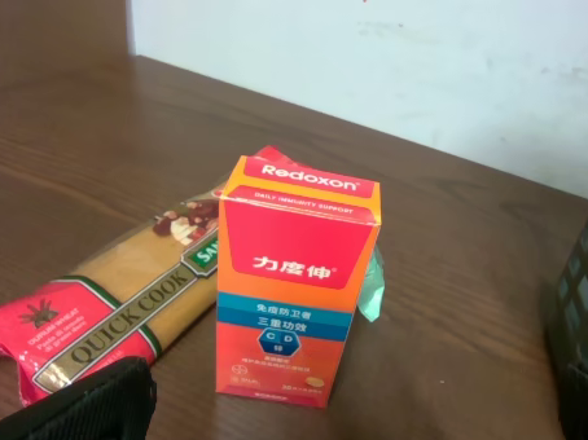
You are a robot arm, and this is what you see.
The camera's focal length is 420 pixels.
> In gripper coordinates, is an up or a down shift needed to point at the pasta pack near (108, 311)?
For pointing at the pasta pack near (108, 311), the required vertical shift in the end effector's frame is down.
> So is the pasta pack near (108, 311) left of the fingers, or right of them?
Left!
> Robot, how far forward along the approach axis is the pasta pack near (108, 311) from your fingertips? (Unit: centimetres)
Around 13.0 cm forward.
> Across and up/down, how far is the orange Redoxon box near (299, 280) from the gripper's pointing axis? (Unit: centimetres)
To line the gripper up with the orange Redoxon box near (299, 280) in its own frame, it should move 2.6 cm left and 3.4 cm down.
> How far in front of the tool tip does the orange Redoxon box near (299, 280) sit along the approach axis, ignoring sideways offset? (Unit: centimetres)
I'd say 9.6 cm.
